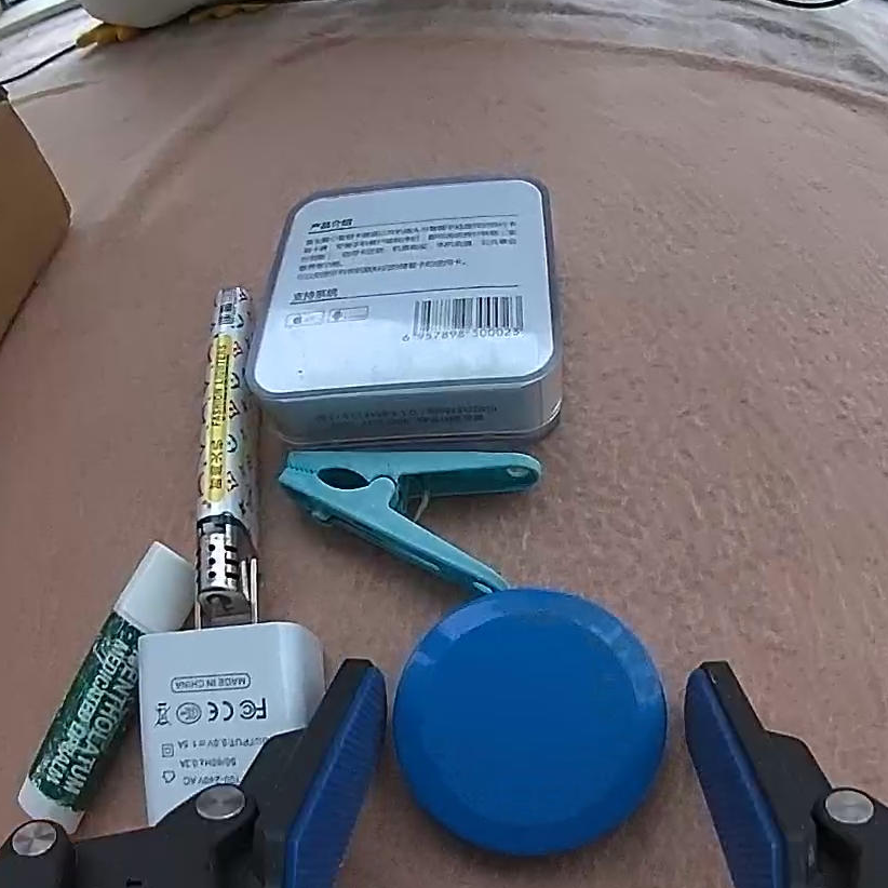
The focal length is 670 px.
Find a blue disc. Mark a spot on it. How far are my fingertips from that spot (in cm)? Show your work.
Where the fingertips would meet: pixel (538, 685), depth: about 12.9 cm
Blue disc: pixel (532, 717), depth: about 11.2 cm
Ahead = object depth - fingertip depth = 11.2 - 12.9 = -1.7 cm
Right of the fingertips: about -0.1 cm
Down from the fingertips: about 0.1 cm
Straight-line distance = sqrt(ahead^2 + right^2 + down^2) = sqrt((-1.7)^2 + (-0.1)^2 + 0.1^2) = 1.7 cm
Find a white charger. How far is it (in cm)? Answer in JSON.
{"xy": [215, 713], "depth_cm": 10.4}
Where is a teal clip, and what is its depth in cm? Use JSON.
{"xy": [402, 509], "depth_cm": 13.9}
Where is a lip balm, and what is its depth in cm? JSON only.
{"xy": [99, 704], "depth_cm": 11.3}
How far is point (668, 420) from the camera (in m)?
0.15
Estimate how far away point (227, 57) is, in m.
0.26
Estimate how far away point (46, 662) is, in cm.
12.9
